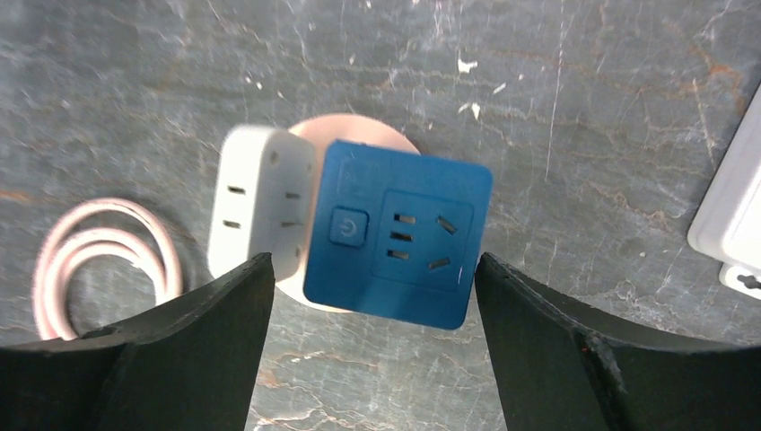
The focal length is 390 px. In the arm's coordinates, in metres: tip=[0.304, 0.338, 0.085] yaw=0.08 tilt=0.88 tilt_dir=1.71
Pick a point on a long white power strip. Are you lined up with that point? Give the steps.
Long white power strip: at (725, 229)
Spot straight below the gripper: (374, 260)
Offset right in the image: about 0.166 m
Offset up in the image: about 0.011 m
Image right, in the arm's axes = (cos(yaw), sin(yaw)) = (cos(0.08), sin(0.08)) = (0.997, 0.080)
Image up, in the arm's axes = (-sin(yaw), cos(yaw)) = (-0.080, 0.997)
Move = offset right * image right + offset up * image up = 0.166 * (0.997, 0.080) + 0.011 * (-0.080, 0.997) = (0.165, 0.024) m
Target = tip + move = (0.304, 0.338) + (0.165, 0.024) = (0.469, 0.362) m
Distance to move = sqrt(0.165^2 + 0.024^2) = 0.167 m
Lined up (within 0.02 m)? 0.167 >= 0.02, so no
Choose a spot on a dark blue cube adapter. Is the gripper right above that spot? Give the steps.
Dark blue cube adapter: at (403, 201)
Spot straight below the gripper: (374, 260)
Offset right in the image: about 0.011 m
Offset up in the image: about 0.022 m
Image right, in the arm's axes = (cos(yaw), sin(yaw)) = (cos(0.08), sin(0.08)) = (0.997, 0.080)
Image up, in the arm's axes = (-sin(yaw), cos(yaw)) = (-0.080, 0.997)
Move = offset right * image right + offset up * image up = 0.011 * (0.997, 0.080) + 0.022 * (-0.080, 0.997) = (0.009, 0.023) m
Target = tip + move = (0.304, 0.338) + (0.009, 0.023) = (0.313, 0.361) m
Distance to move = sqrt(0.009^2 + 0.023^2) = 0.025 m
Lined up (within 0.02 m)? 0.025 >= 0.02, so no
